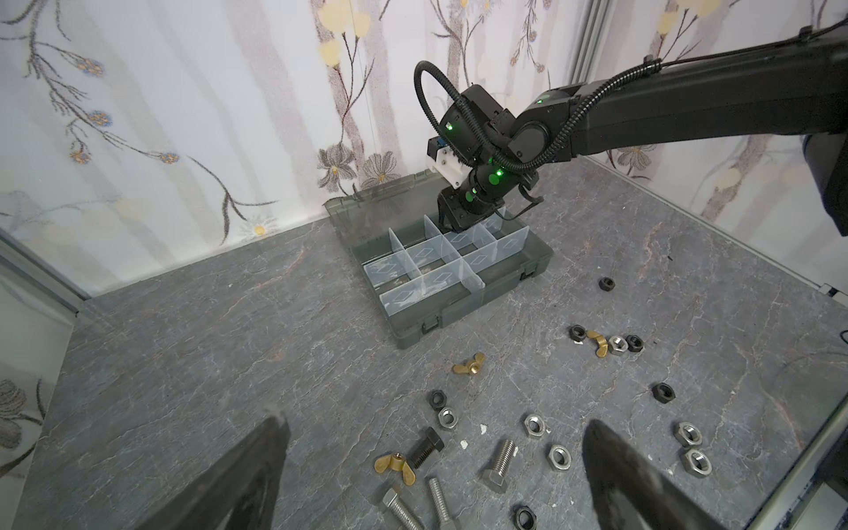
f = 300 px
What's the horizontal offset of the dark grey plastic organiser case at pixel (434, 274) from the tool tip in this view? No need to be exact.
=> right: 6 millimeters
what in-plane offset gets the end effector aligned with the brass wing nut at pixel (393, 462) in the wrist cam view
A. left: 44 millimeters, up: 254 millimeters
B. right: 44 millimeters, down: 254 millimeters
C. left: 44 millimeters, down: 254 millimeters
D. right: 44 millimeters, up: 254 millimeters
=> C. left: 44 millimeters, down: 254 millimeters
How far the fingers are from the black screw at pixel (431, 442)?
A. 552 millimeters
B. 297 millimeters
=> B. 297 millimeters
